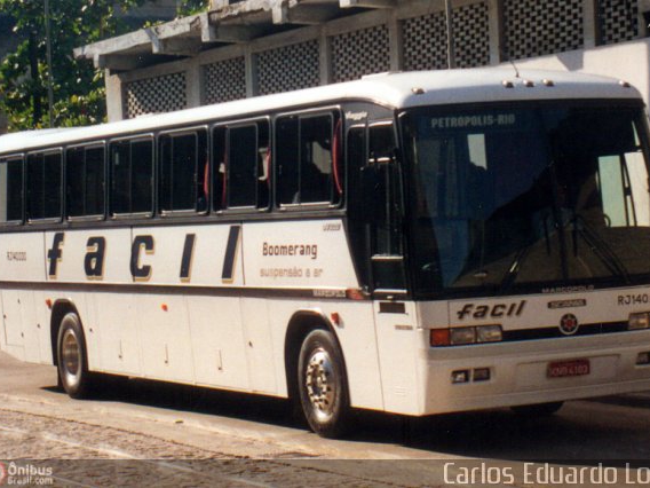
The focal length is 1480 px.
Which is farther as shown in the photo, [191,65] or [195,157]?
[191,65]

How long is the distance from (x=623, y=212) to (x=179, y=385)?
8.34 metres

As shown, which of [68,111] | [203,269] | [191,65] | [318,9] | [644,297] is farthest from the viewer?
[68,111]

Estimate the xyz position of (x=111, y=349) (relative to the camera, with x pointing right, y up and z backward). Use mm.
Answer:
(-2342, -1162, -16317)

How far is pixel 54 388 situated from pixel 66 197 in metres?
2.68

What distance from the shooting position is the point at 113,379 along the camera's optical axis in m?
18.7

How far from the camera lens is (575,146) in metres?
11.3

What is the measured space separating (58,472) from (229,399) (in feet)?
18.5

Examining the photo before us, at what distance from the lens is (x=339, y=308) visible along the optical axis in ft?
38.6

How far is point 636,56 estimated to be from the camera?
723 inches

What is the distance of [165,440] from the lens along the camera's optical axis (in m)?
12.2

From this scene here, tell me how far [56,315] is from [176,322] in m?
3.26

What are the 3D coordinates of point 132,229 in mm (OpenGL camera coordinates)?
(-2005, 149, -15463)

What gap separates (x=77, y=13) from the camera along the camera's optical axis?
45.8 m

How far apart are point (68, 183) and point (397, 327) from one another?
721 centimetres

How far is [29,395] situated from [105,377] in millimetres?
1014

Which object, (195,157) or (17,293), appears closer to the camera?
(195,157)

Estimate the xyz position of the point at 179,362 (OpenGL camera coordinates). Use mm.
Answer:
(-1452, -1179, -14794)

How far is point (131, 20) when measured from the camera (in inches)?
2446

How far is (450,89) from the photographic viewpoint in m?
11.1

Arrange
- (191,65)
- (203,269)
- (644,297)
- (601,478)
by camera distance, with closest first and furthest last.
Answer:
1. (601,478)
2. (644,297)
3. (203,269)
4. (191,65)

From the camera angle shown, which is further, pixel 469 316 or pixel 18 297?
pixel 18 297

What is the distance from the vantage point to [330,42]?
79.8ft
